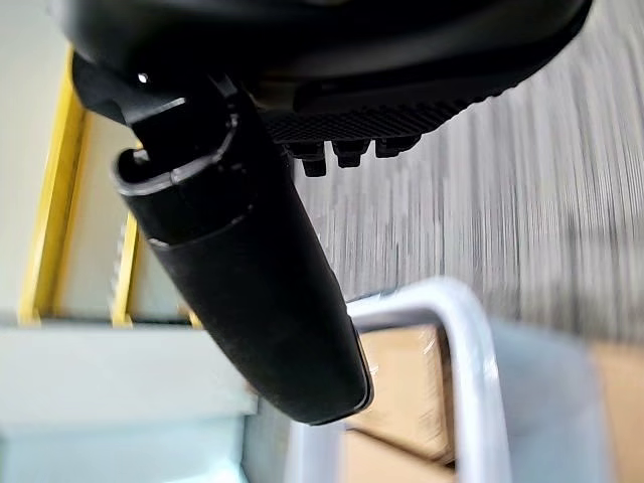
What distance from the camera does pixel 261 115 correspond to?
63mm

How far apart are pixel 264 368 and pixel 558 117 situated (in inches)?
35.27

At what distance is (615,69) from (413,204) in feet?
1.987

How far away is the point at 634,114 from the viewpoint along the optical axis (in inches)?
22.07

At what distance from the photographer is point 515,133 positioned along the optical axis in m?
0.784

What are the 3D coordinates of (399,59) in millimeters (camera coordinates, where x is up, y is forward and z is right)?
(32, 51, 14)

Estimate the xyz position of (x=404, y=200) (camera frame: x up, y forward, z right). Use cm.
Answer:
(18.8, 116.1, 32.4)

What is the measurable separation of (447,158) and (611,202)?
48.1 centimetres

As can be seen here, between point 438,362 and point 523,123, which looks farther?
point 523,123

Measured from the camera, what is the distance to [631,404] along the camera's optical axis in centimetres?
39.6

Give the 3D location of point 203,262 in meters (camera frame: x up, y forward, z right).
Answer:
(-0.002, 0.059, -0.022)

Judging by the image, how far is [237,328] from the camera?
6.9cm

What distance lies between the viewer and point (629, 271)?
1.779 feet

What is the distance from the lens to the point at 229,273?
0.199ft

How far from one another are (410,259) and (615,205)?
0.577 metres

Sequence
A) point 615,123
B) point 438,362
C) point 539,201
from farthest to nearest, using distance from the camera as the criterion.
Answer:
point 539,201 > point 615,123 > point 438,362

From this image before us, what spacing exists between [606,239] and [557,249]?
86 millimetres

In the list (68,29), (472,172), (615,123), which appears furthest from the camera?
(472,172)

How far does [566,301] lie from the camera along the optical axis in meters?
0.628

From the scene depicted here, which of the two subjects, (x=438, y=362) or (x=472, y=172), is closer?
(x=438, y=362)

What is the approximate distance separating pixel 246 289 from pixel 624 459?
593 millimetres

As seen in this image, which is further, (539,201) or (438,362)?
(539,201)

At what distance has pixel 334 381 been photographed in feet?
0.286
